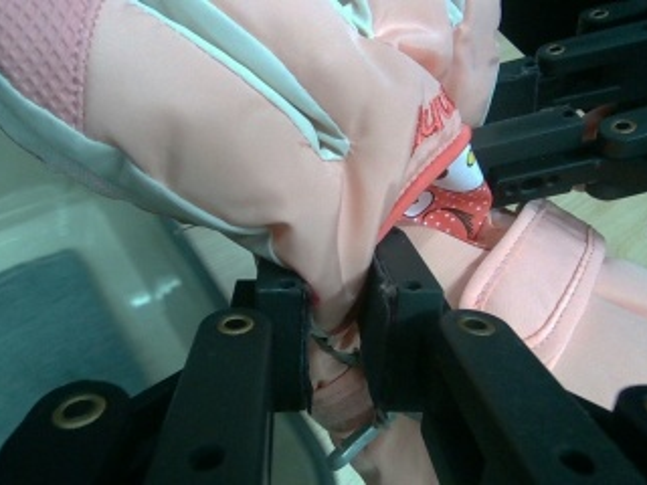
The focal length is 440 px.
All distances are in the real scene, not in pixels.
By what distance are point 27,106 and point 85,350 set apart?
0.21m

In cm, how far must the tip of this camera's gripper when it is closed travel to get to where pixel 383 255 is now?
2.9

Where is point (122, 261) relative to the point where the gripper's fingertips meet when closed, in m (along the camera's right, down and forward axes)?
(-0.129, 0.005, 0.157)

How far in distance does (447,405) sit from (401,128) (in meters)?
0.05

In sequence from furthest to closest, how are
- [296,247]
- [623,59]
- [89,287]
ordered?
1. [89,287]
2. [623,59]
3. [296,247]

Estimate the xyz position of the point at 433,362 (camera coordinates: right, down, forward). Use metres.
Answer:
(0.019, 0.020, 0.076)

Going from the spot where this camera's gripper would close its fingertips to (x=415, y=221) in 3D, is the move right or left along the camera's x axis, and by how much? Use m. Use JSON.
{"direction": "right", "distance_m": 0.021}

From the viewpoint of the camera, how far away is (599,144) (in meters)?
0.12

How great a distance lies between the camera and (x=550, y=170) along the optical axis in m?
0.10

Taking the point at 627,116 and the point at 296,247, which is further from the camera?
the point at 627,116

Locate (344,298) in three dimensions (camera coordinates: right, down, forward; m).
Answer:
(0.004, 0.011, 0.090)

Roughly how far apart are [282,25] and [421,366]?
0.06 m

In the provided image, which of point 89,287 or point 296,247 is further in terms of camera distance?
point 89,287

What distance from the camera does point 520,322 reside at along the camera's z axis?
3.45 inches

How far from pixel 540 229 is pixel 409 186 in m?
0.04

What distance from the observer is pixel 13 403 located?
213 mm

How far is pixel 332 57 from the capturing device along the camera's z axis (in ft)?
0.24

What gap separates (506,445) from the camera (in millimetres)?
50

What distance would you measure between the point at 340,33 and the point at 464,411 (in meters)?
0.06

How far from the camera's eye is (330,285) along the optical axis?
0.286 feet

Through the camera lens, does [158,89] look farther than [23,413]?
No

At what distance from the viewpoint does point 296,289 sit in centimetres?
8.1

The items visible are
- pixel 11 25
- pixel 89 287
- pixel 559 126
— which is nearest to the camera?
pixel 11 25

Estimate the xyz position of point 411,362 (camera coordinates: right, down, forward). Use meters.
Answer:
(0.015, 0.021, 0.079)

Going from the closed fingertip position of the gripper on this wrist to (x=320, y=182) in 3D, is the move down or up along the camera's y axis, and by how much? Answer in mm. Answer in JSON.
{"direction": "up", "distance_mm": 18}

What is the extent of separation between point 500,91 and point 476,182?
0.165ft

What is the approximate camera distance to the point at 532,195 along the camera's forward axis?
105 mm
